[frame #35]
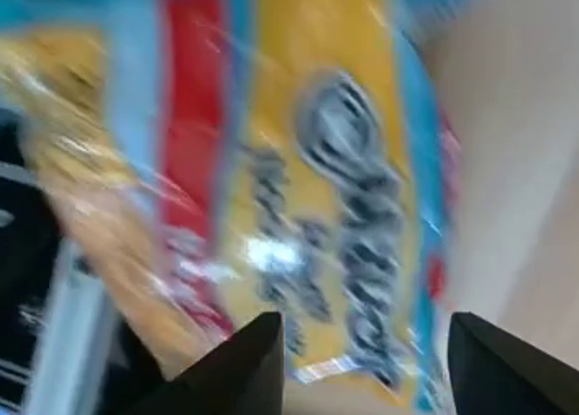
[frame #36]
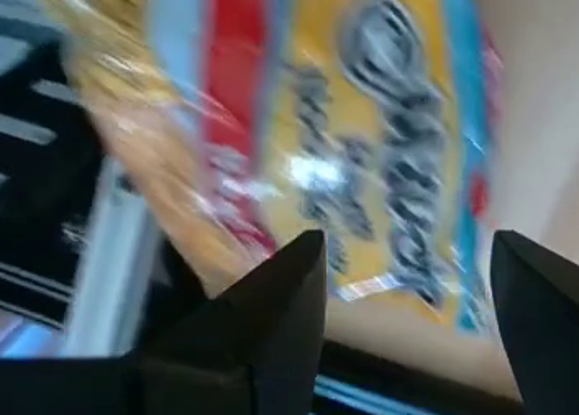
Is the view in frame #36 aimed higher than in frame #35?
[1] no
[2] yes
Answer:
1
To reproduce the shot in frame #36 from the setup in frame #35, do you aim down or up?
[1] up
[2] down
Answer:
2
